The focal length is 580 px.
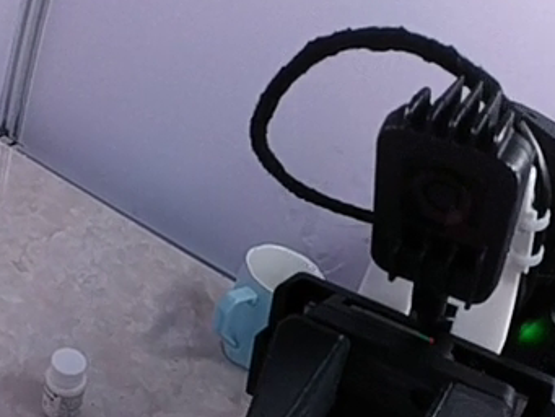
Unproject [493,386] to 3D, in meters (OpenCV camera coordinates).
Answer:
(0.061, 0.049, 0.148)

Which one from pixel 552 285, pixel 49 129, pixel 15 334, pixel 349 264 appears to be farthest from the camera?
pixel 49 129

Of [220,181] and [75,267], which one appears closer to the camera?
[75,267]

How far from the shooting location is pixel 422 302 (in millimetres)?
165

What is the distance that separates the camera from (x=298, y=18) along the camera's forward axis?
647mm

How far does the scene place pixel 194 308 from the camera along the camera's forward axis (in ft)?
2.04

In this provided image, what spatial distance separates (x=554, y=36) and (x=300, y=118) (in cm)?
30.9

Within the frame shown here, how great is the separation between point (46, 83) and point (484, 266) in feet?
2.65

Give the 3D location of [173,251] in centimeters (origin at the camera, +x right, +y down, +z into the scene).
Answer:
(-12.8, 5.2, 69.9)

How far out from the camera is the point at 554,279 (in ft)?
0.78

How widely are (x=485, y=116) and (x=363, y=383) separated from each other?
0.288 ft

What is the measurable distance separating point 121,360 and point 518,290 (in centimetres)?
43.0

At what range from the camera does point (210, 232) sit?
783 millimetres

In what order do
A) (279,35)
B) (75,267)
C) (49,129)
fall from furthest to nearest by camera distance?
(49,129) > (279,35) > (75,267)

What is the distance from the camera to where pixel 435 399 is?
0.466ft

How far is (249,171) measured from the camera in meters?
0.73

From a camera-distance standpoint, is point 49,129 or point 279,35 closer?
point 279,35

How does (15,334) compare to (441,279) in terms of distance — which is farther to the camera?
(15,334)

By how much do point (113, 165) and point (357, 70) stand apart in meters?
0.38

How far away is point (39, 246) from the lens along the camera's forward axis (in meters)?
0.61

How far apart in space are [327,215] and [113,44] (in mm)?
371

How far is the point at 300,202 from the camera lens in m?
0.72

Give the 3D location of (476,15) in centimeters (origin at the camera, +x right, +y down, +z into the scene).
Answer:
(21.1, -21.2, 57.4)
